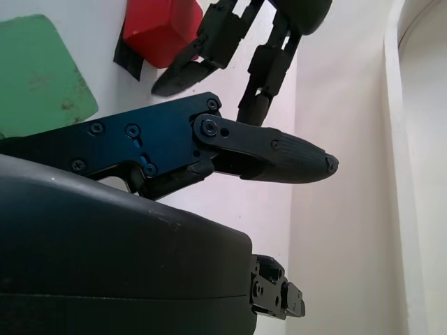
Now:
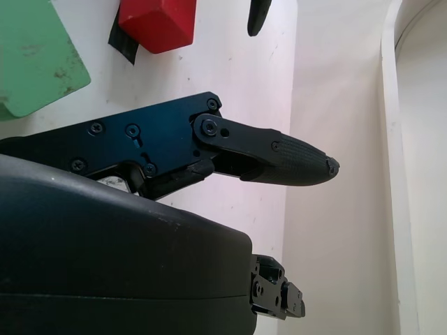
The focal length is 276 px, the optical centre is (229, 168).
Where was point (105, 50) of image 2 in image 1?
[110, 68]
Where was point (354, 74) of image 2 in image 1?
[357, 74]
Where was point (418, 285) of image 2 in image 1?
[425, 287]
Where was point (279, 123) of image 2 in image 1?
[282, 128]
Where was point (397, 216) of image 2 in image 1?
[403, 220]
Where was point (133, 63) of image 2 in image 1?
[138, 79]
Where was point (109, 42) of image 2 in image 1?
[114, 60]
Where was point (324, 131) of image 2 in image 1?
[327, 133]
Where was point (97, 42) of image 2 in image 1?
[102, 60]
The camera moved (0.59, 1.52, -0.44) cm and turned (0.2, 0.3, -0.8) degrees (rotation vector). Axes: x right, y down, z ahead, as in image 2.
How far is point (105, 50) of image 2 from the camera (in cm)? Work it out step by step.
In image 1: (110, 68)
Lens distortion: small
Without the rotation = (110, 68) rotated by (-0.2, -0.3, 0.8) degrees = (110, 67)
Shift in y = 67 − 50 = 17 px
Pixels from centre = 67 − 168 = -101 px
Depth = (focal length × move down − pixels from centre × move ahead) / shift = (276 × 1.52 − (-101) × (-0.44)) / 17 = (419.52 − 44.44) / 17 = 375.08 / 17 = 22.1 cm
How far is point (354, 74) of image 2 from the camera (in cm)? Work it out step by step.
In image 1: (357, 74)
Lens distortion: small
Without the rotation = (357, 74) rotated by (-0.2, -0.3, 0.8) degrees = (356, 77)
Shift in y = 77 − 74 = 3 px, too small to triangulate
Depth by eye ≈ 96.9 cm
